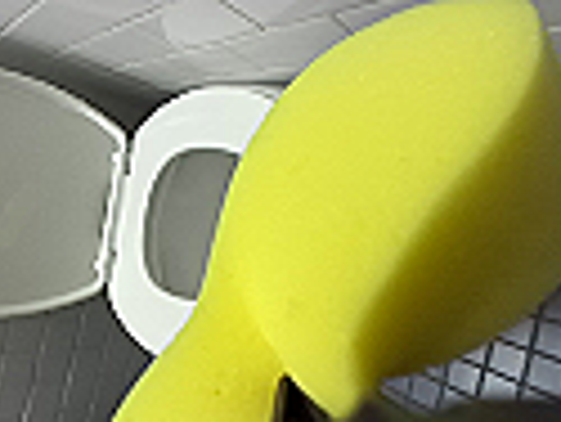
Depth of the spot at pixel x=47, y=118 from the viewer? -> roughly 0.592 metres
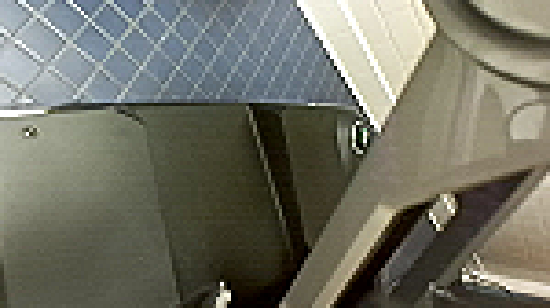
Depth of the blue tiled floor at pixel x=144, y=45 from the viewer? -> roughly 0.576 metres
